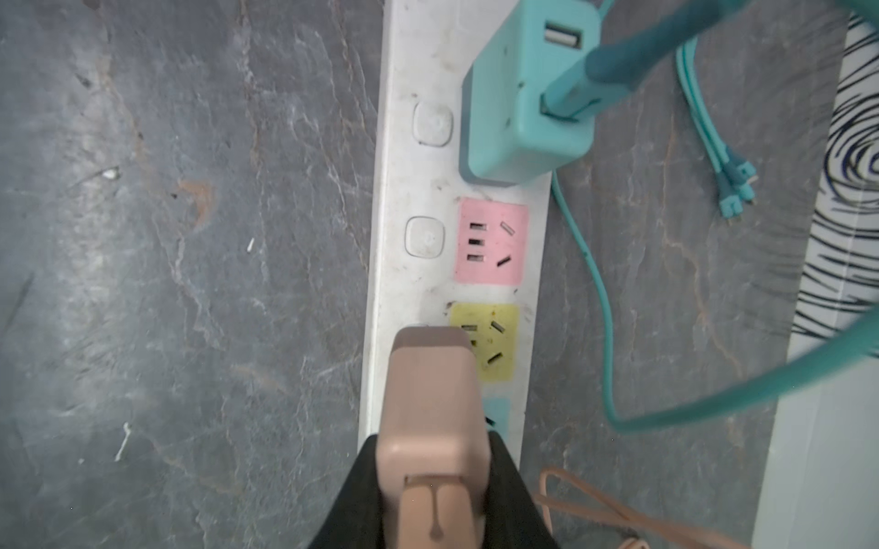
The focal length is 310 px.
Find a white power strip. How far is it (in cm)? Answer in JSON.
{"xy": [437, 33], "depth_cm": 11.8}
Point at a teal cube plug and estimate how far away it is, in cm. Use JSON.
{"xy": [517, 143], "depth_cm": 8.5}
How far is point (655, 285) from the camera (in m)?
0.21
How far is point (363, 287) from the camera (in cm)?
15.1
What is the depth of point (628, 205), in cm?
19.5
